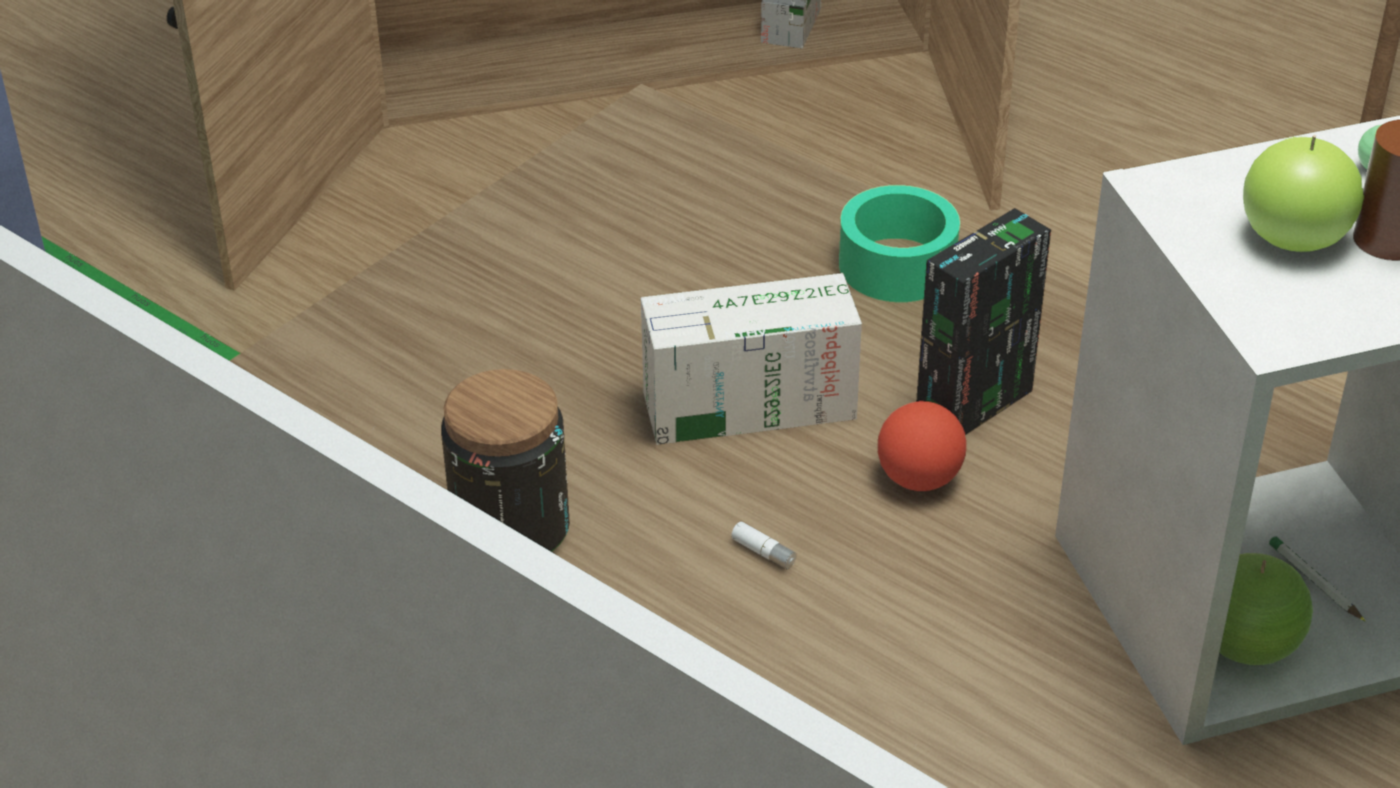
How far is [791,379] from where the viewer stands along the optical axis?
1743 millimetres

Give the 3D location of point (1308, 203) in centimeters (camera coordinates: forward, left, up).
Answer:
(136.2, -36.3, 11.4)

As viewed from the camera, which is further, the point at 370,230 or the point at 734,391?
the point at 370,230

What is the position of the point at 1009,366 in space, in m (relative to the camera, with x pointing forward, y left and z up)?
(1.761, -0.239, 0.021)

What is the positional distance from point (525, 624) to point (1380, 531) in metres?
0.785

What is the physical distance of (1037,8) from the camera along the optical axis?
350.6 centimetres

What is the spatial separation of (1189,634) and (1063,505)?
0.194 metres

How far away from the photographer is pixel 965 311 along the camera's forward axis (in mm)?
1675

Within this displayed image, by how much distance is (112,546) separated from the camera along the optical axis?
1.426 metres

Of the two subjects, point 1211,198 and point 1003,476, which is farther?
point 1003,476

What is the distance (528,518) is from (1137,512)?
1.404 ft

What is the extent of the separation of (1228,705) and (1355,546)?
19.2 centimetres

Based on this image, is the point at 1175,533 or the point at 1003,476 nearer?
the point at 1175,533

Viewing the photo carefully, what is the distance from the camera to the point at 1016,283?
5.595 ft

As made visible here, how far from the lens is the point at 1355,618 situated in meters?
1.601

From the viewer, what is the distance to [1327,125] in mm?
3263

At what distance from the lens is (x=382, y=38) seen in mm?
3382

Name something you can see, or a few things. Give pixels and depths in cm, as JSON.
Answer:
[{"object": "box", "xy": [983, 319], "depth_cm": 169.9}, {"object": "battery", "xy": [764, 545], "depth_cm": 166.1}]
